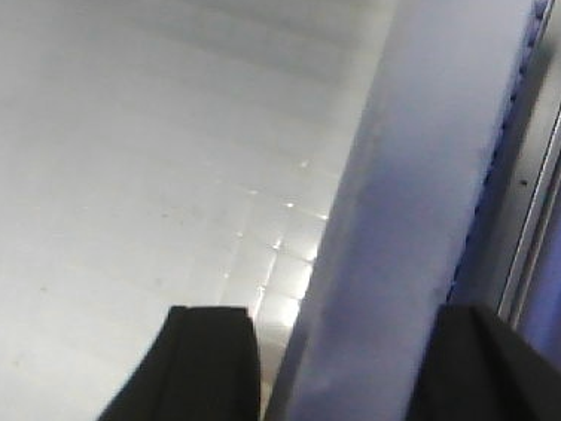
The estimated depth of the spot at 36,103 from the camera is 365 millimeters.
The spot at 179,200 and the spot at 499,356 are 254 millimeters apart.
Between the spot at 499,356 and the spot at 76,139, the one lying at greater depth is the spot at 76,139.
